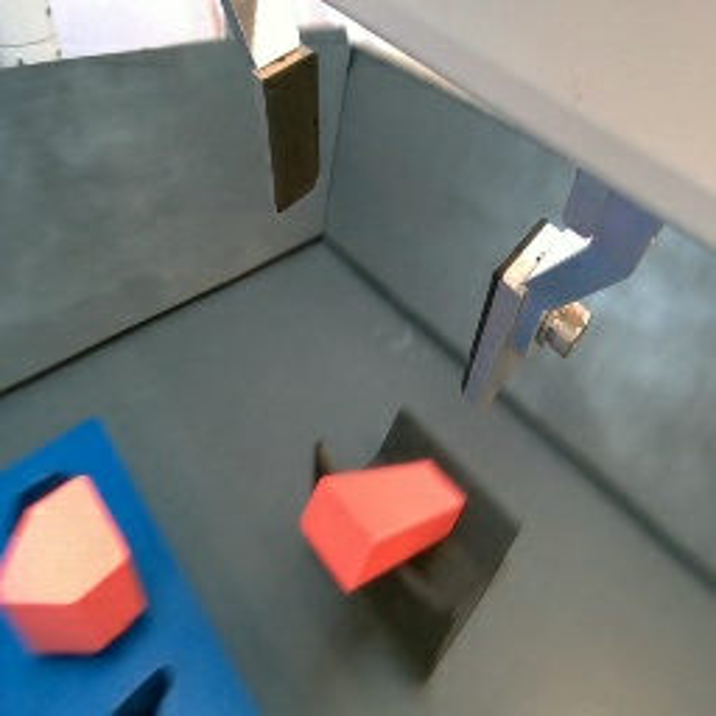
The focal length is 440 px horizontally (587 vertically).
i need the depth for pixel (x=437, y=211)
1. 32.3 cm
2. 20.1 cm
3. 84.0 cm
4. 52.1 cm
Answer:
4. 52.1 cm
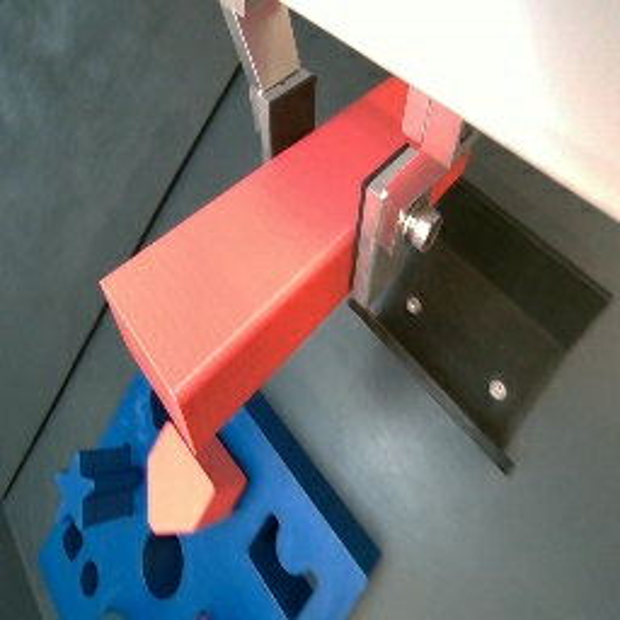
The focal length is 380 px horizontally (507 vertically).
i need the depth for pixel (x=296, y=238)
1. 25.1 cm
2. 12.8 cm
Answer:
2. 12.8 cm
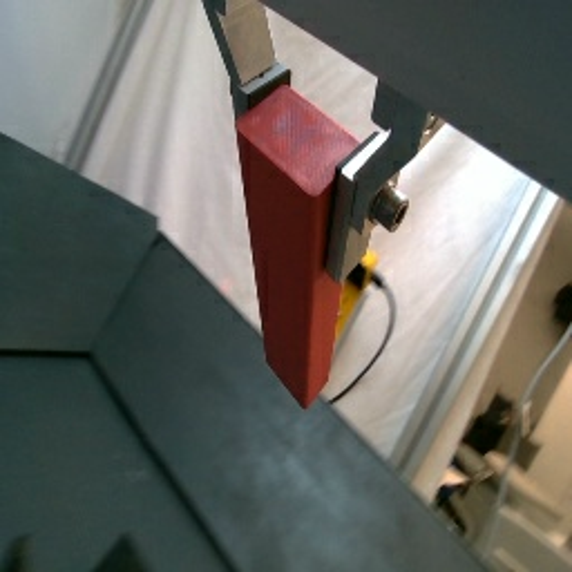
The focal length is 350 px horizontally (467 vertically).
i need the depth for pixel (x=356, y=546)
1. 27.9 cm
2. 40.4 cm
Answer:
2. 40.4 cm
